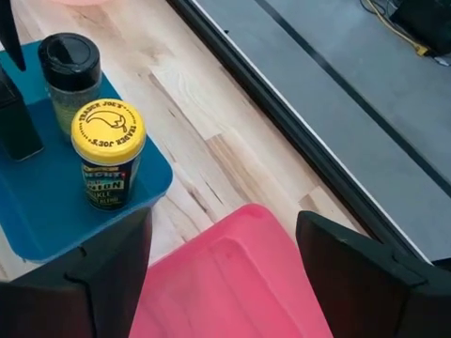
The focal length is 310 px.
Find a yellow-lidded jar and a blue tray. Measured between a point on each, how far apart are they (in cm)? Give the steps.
Yellow-lidded jar: at (108, 127), depth ≈ 20.7 cm
Blue tray: at (50, 220), depth ≈ 27.7 cm
Offset across the image ≈ 10.5 cm
Depth offset = 27.7 - 20.7 = 7.0 cm
Total distance = √(offset across the image² + depth offset²) = √(10.5² + 7.0²) = 12.6 cm
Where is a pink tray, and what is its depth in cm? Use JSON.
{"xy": [227, 289], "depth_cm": 28.6}
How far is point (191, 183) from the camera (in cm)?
32.7
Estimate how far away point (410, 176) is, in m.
1.59
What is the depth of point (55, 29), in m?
0.38
